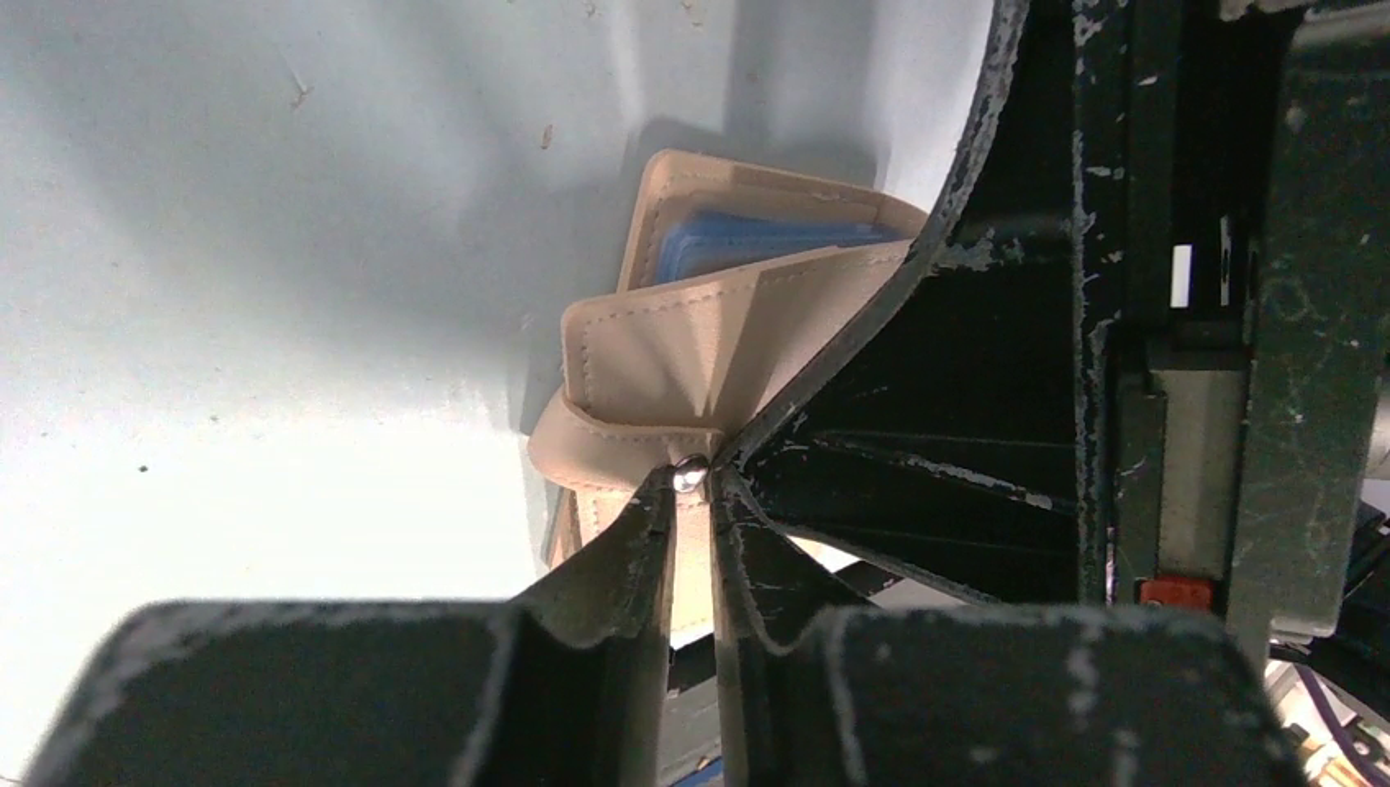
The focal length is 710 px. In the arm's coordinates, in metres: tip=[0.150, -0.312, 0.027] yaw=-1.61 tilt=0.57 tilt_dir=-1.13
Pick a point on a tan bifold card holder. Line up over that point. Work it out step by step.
Tan bifold card holder: at (687, 348)
Spot straight below the gripper: (648, 430)
Offset right in the picture: about 0.004 m
Offset up in the picture: about 0.029 m
Picture right, in the arm's axes = (cos(yaw), sin(yaw)) = (cos(-1.61), sin(-1.61)) = (-0.039, -0.999)
Picture up, in the arm's axes = (-sin(yaw), cos(yaw)) = (0.999, -0.039)
Move = offset right * picture right + offset up * picture up = 0.004 * (-0.039, -0.999) + 0.029 * (0.999, -0.039) = (0.029, -0.005) m
Goal = tip + move = (0.150, -0.312) + (0.029, -0.005) = (0.179, -0.317) m
Distance to move = sqrt(0.029^2 + (-0.005)^2) = 0.029 m
Lined up already (within 0.02 m)? 0.029 >= 0.02, so no
